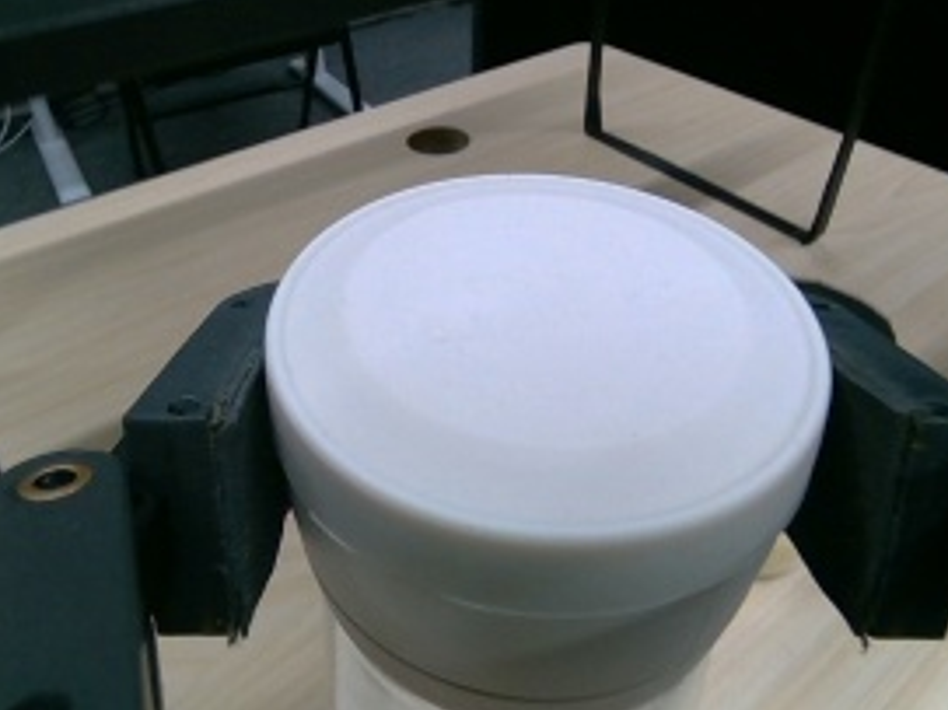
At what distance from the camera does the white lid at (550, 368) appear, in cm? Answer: 6.3
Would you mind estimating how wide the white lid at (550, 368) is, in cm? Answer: 4.6
